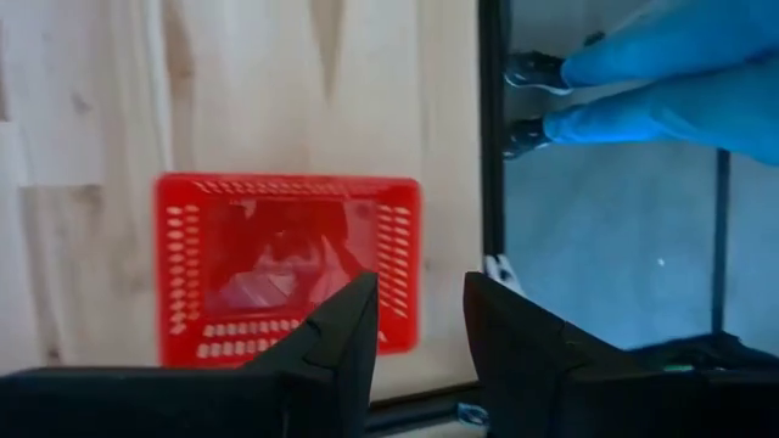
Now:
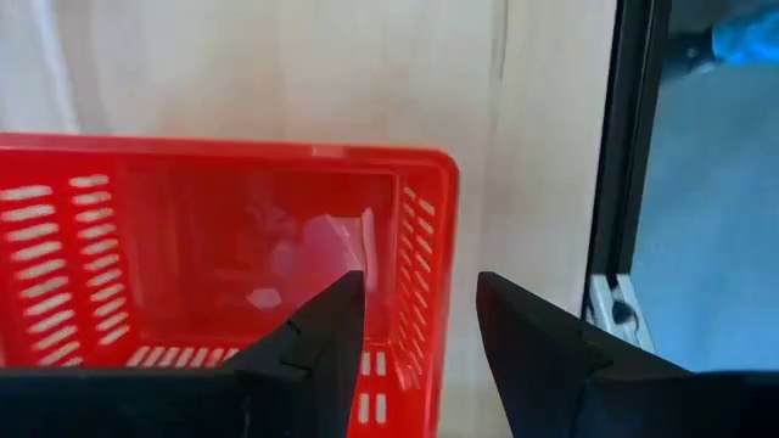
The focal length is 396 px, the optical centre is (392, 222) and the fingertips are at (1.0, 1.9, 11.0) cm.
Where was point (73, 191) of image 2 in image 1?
[187, 213]
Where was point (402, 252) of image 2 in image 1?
[380, 252]
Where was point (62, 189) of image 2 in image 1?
[184, 211]
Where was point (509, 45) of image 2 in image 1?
[429, 118]
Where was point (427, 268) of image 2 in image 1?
[406, 256]
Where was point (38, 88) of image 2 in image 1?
[152, 142]
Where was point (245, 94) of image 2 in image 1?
[286, 149]
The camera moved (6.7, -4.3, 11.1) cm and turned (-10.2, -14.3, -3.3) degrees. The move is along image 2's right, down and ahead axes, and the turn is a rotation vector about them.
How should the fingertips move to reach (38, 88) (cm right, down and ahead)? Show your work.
Same point in image 1: (152, 142)
Lens distortion: small
Corrected for the turn = (152, 142) rotated by (10.2, 14.3, 3.3) degrees = (269, 68)
Parallax in x = 269 - 38 = 231 px
Pixels from centre = 269 - 392 = -123 px
Depth = (focal length × move right - pixels from centre × move ahead) / parallax = (396 × 6.7 - (-123) × 11.1) / 231 = (2653.2 - (-1365.3)) / 231 = 4018.5 / 231 = 17.4 cm
Right of the camera ≈ -15.8 cm
Down from the camera ≈ -6.0 cm
Offset = (right, down, depth) - fingertips = (-15.8, -6.0, 17.4) - (1.0, 1.9, 11.0) = (-16.8, -7.9, 6.4) cm
Between the fingers? no
